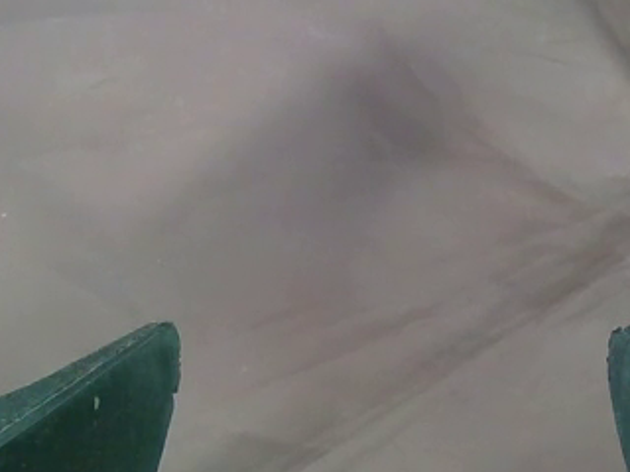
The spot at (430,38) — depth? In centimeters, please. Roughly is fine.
29 cm
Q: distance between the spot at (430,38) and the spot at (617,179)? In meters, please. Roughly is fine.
0.10 m
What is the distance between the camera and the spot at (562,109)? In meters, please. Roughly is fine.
0.30 m
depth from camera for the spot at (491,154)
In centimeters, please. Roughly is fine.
30 cm
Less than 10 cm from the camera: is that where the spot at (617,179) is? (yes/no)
No
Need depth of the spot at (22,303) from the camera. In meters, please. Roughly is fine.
0.30 m
